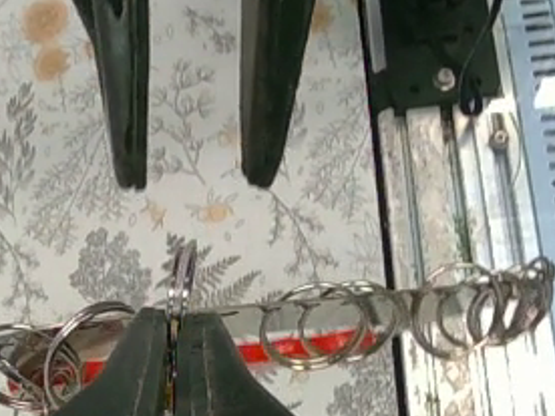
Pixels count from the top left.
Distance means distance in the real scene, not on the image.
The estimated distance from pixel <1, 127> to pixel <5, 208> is 67 millimeters.
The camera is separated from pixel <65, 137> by 575 millimeters.
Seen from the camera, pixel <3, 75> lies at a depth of 600 millimeters.
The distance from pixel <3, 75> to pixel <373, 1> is 288 millimeters.
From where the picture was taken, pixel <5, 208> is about 564 millimeters away.
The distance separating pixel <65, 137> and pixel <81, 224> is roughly 71 millimeters.
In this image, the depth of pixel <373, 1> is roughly 576 millimeters.
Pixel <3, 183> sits 570 millimeters from the camera.
